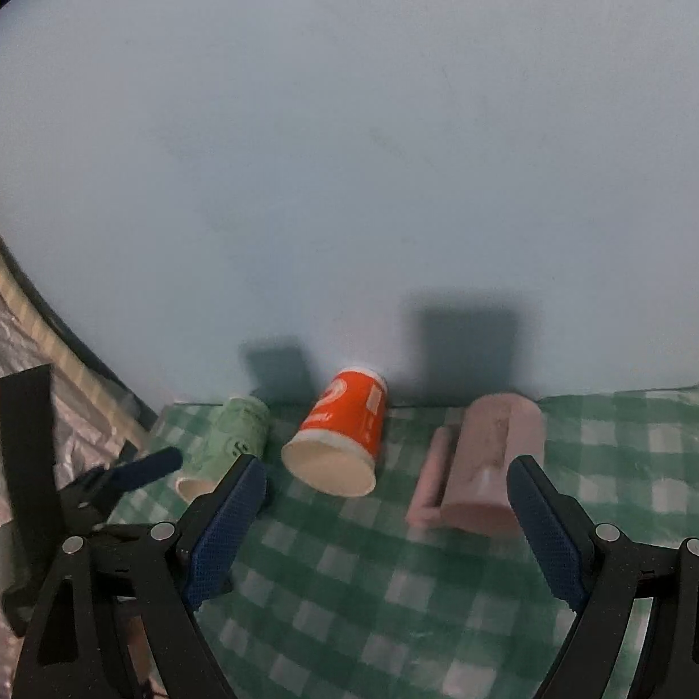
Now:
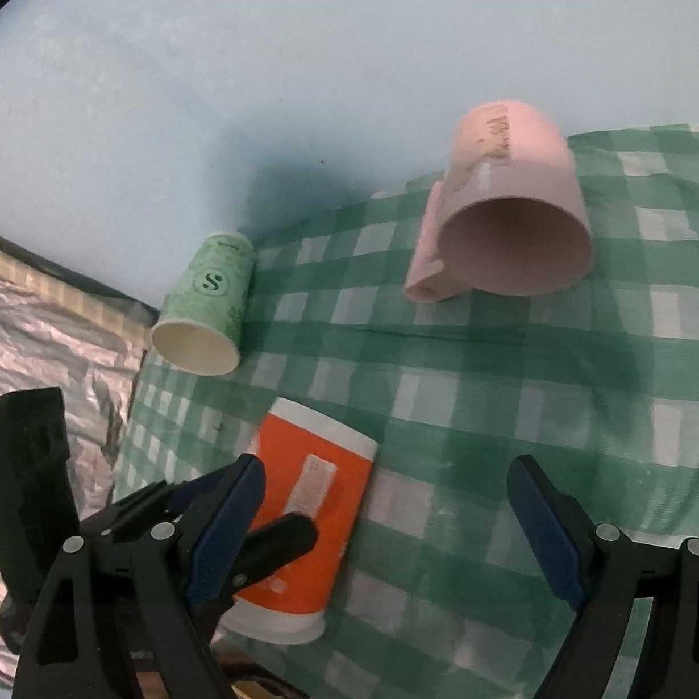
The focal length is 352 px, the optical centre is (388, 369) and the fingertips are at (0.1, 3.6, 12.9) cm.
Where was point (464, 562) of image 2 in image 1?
[426, 690]
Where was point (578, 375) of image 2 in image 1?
[515, 591]
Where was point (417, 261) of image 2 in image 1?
[418, 496]
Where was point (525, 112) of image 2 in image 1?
[523, 412]
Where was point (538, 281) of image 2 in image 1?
[501, 531]
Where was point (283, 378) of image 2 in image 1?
[293, 547]
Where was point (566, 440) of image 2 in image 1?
[500, 629]
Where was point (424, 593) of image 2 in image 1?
out of view
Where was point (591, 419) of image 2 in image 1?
[517, 618]
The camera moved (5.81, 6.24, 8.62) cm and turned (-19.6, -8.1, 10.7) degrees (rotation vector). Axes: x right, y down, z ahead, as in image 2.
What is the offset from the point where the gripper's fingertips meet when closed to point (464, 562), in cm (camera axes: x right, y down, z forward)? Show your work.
Same point in image 1: (426, 690)
Lens distortion: too large to triangulate
Depth ≈ 14.6 cm
Right of the camera ≈ 3.6 cm
Down from the camera ≈ 9.1 cm
Offset = (right, down, depth) - fingertips = (3.6, 9.1, 14.6) - (0.1, 3.6, 12.9) = (3.5, 5.5, 1.7) cm
Between the fingers? no
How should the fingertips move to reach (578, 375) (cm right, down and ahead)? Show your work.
Same point in image 1: (515, 591)
Lens distortion: too large to triangulate
Depth ≈ 14.8 cm
Right of the camera ≈ 8.9 cm
Down from the camera ≈ 0.3 cm
Offset = (right, down, depth) - fingertips = (8.9, 0.3, 14.8) - (0.1, 3.6, 12.9) = (8.8, -3.3, 1.9) cm
Between the fingers? no
